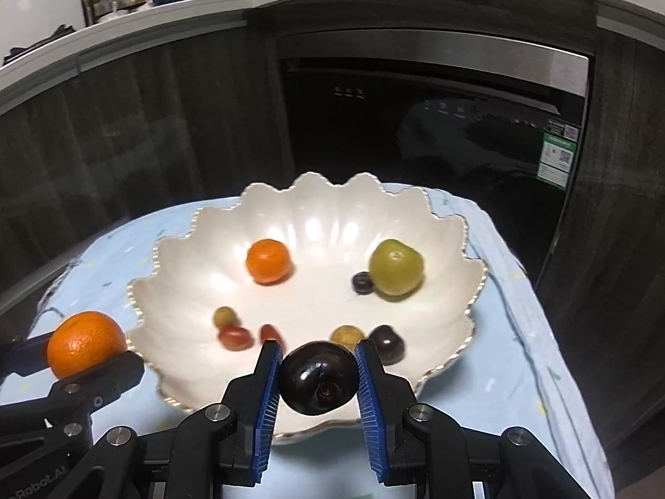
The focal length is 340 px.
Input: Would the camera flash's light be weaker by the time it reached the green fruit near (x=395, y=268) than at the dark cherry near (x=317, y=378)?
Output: yes
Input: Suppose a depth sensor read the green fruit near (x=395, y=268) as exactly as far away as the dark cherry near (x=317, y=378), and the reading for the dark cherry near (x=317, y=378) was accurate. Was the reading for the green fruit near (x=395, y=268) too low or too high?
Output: too low
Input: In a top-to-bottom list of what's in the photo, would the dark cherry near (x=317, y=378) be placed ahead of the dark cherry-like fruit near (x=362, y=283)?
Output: no
